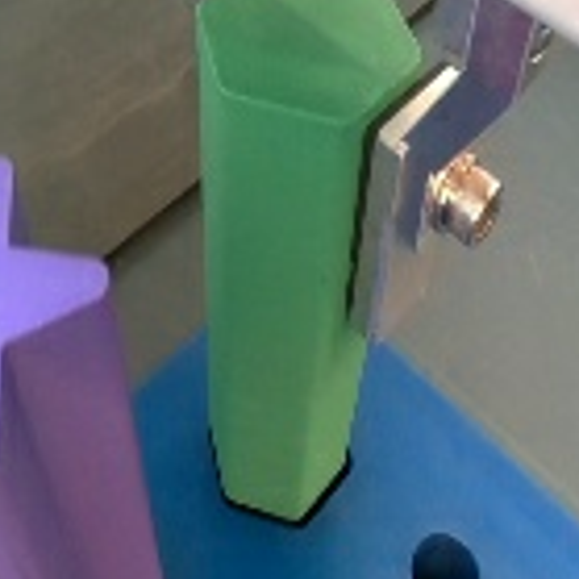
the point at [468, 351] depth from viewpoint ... 283 mm.
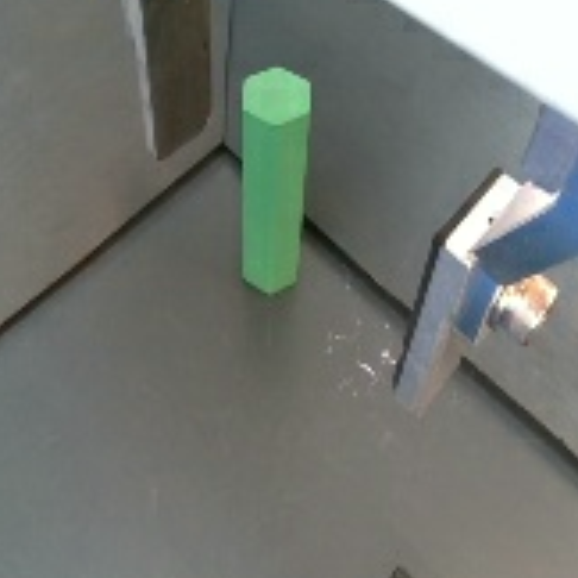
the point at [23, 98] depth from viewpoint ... 350 mm.
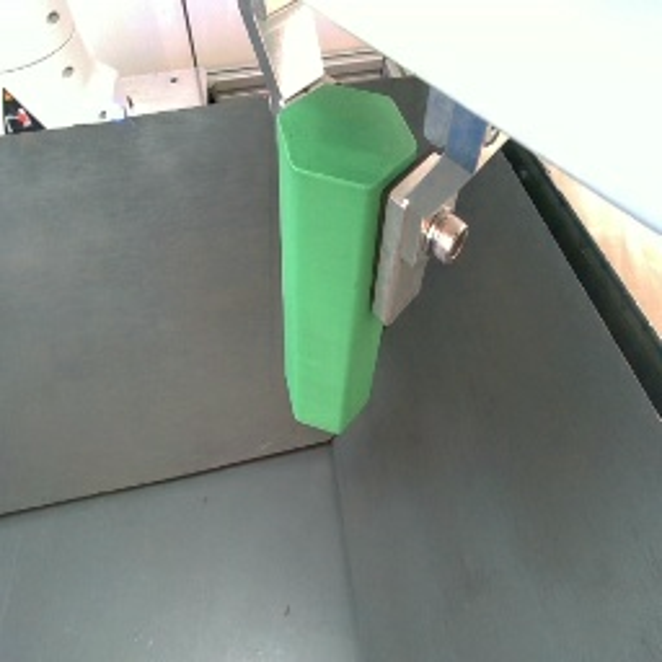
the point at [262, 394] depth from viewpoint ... 325 mm.
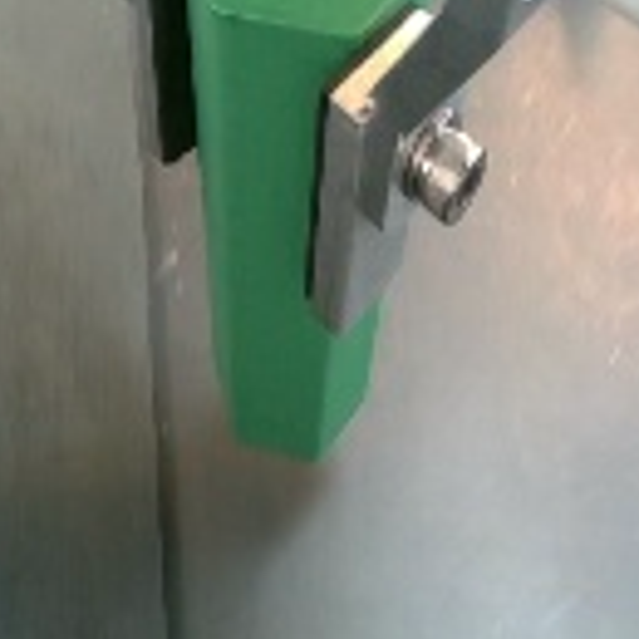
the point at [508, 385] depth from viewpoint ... 242 mm.
